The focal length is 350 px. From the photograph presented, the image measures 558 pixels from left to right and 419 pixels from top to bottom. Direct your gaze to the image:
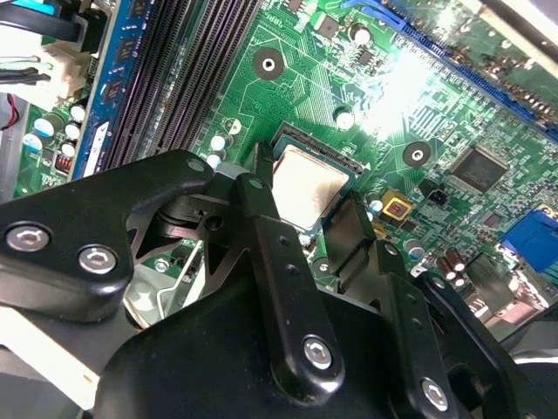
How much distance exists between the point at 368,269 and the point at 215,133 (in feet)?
0.28

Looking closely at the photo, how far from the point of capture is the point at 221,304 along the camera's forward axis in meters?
0.07

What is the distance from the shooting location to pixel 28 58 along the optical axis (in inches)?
4.36

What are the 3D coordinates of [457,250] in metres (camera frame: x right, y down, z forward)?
(0.094, 0.022, 0.179)

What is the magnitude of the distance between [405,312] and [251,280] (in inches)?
1.63

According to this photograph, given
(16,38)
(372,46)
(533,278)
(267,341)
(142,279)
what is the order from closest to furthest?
(267,341)
(16,38)
(372,46)
(533,278)
(142,279)

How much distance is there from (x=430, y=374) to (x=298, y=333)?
32mm

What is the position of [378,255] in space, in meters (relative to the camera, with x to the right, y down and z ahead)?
(0.034, 0.016, 0.117)

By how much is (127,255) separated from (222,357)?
2.7 cm

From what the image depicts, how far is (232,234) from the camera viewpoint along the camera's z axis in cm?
10.3

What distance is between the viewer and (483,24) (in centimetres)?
6.6

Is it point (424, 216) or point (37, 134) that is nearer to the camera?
point (37, 134)

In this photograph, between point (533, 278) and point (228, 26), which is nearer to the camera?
point (228, 26)

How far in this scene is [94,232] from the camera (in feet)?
0.23

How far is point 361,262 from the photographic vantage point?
125 mm

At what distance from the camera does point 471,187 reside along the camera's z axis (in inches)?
6.28

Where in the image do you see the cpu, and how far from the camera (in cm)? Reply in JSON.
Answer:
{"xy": [311, 182], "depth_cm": 14.7}

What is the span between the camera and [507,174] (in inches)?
6.15
